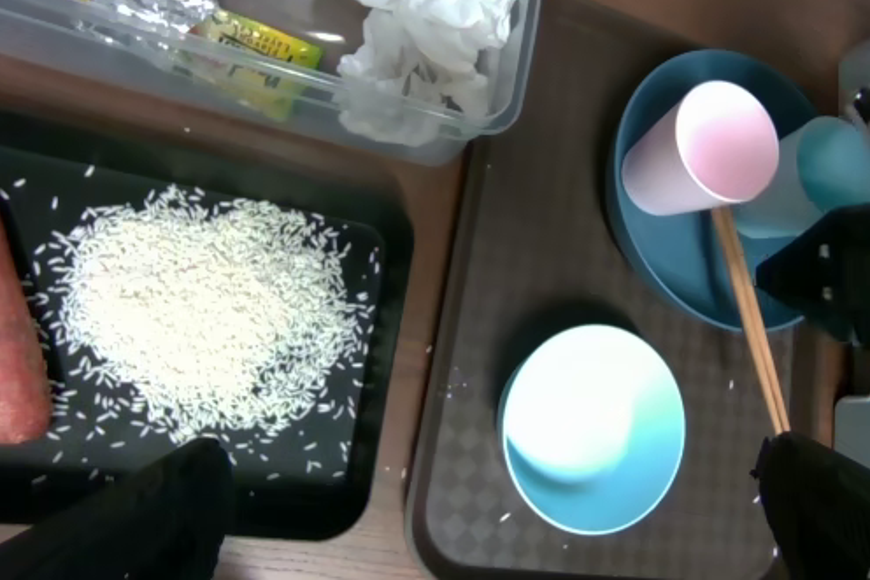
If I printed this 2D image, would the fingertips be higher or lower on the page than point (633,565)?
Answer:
higher
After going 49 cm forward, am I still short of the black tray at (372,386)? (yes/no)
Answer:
no
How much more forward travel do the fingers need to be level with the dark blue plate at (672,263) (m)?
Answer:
0.305 m
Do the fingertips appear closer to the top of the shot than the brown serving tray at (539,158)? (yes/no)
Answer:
no
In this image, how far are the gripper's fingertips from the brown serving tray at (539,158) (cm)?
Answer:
32.5 cm
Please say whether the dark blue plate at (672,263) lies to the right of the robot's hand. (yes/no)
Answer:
yes
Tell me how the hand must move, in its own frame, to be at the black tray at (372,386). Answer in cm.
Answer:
left by 7.0 cm, down by 14.1 cm and forward by 20.1 cm
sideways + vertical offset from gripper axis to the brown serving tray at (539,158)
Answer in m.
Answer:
right by 0.033 m and down by 0.036 m
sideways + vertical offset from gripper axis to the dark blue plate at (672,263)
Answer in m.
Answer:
right by 0.132 m and down by 0.110 m
